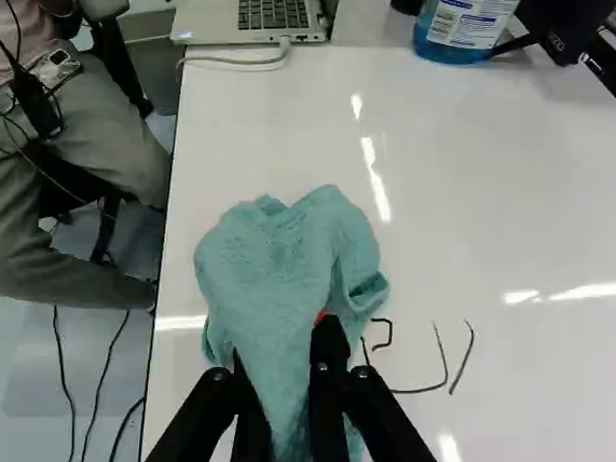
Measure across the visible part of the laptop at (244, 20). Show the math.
Actual size ~ 22.6 cm
Endpoints: (175, 20), (332, 20)
Apparent size = 332 - 175 = 157 px
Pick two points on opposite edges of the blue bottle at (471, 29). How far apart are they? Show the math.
Actual size ~ 10.8 cm
Endpoints: (414, 29), (503, 29)
Apparent size = 503 - 414 = 89 px
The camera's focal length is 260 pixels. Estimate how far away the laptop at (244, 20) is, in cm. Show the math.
Depth = focal length * actual size / apparent size = 260 * 22.6 / 157 = 37.4 cm
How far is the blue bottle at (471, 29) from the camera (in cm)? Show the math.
Depth = focal length * actual size / apparent size = 260 * 10.8 / 89 = 31.6 cm
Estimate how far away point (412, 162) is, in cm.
28.1
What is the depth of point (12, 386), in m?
0.871
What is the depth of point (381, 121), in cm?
30.5
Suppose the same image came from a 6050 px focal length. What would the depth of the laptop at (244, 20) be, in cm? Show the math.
Depth = focal length * actual size / apparent size = 6050 * 22.6 / 157 = 870.9 cm
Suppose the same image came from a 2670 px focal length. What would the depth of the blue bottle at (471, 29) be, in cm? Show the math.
Depth = focal length * actual size / apparent size = 2670 * 10.8 / 89 = 324.0 cm
